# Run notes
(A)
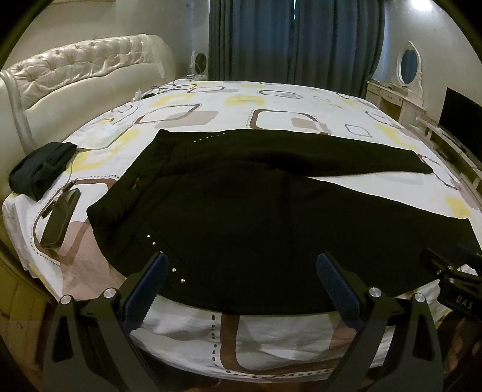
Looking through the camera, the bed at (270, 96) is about 34 in away.
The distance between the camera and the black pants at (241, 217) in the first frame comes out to 9 in.
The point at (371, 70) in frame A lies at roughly 78 in from the camera.
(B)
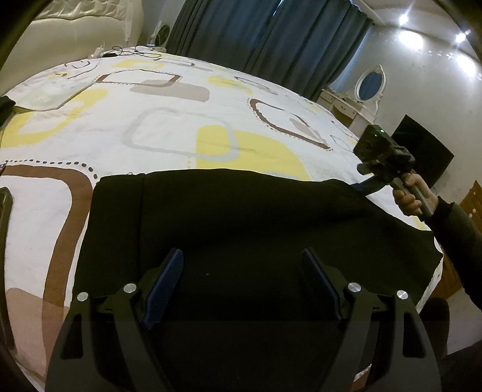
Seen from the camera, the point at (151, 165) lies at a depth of 7 in.
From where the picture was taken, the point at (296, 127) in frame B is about 20 in away.
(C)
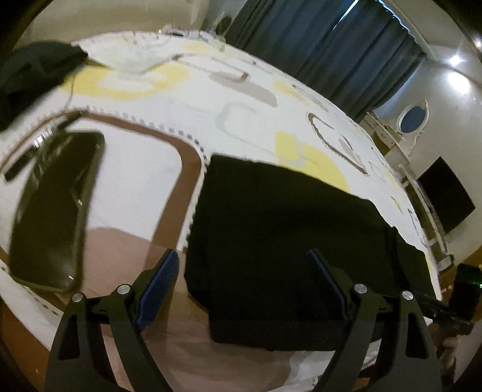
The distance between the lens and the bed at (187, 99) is 10 in.
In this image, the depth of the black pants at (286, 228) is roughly 6 in.
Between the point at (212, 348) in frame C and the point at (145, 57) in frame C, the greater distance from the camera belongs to the point at (145, 57) in frame C.
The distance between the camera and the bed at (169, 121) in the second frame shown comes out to 10 in.
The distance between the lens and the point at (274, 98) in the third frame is 19 in.
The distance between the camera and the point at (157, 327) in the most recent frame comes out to 3 in.
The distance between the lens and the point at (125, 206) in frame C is 5 in.
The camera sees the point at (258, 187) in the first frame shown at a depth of 11 in.
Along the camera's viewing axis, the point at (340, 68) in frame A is 85 in out.
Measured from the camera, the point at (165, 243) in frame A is 8 in away.
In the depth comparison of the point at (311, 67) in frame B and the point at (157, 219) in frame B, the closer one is the point at (157, 219) in frame B.
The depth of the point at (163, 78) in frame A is 49 in.
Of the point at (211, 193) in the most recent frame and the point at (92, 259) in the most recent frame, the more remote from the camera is the point at (211, 193) in the most recent frame.
